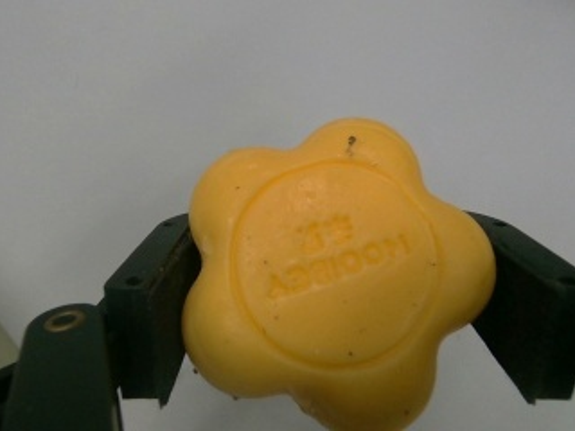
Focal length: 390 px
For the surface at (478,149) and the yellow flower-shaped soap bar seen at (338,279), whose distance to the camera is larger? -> The surface at (478,149).
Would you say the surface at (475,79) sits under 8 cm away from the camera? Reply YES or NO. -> NO.
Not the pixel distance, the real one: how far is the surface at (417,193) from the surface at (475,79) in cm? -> 15.6 cm.
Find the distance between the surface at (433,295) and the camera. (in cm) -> 6.8 cm.
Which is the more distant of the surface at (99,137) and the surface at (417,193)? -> The surface at (99,137).
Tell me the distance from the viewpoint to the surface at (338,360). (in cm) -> 6.6 cm.
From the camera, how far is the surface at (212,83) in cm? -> 19.6 cm.
